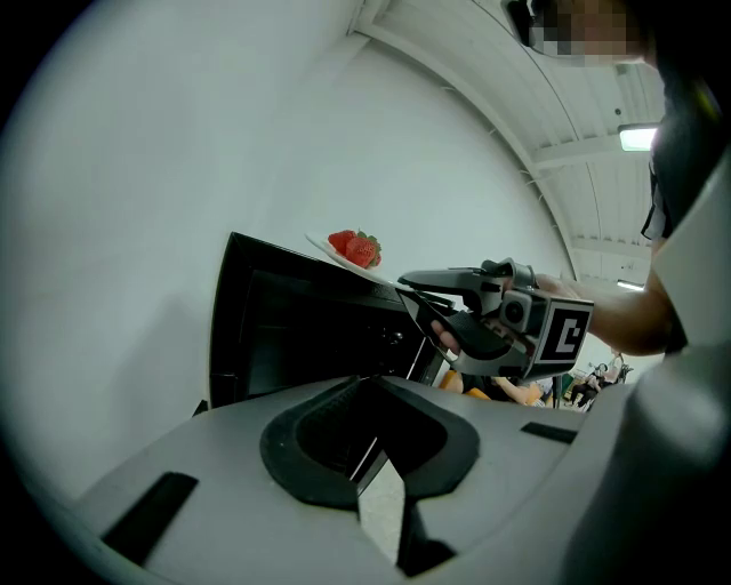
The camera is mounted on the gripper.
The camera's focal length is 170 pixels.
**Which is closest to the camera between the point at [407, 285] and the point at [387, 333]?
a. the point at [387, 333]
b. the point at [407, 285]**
b.

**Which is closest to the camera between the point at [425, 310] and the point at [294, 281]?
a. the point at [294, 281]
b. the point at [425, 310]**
a.

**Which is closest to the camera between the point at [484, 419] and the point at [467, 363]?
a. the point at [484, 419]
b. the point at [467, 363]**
a.

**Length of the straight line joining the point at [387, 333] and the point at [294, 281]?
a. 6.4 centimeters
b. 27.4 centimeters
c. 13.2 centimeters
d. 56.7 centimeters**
b.

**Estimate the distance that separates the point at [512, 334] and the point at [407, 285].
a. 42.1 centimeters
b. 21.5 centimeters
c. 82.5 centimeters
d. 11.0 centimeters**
d.

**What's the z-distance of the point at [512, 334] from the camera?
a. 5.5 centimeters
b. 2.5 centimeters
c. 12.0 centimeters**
c.

